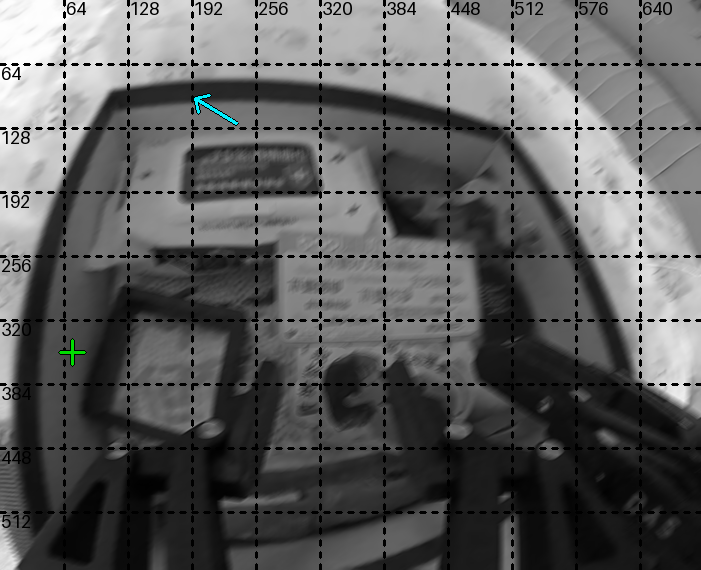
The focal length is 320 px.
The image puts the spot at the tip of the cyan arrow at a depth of one hundred forty-nine millimetres.
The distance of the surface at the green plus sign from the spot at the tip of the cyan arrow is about one hundred fifty-two millimetres.
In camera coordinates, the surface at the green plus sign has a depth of ninety-three millimetres.
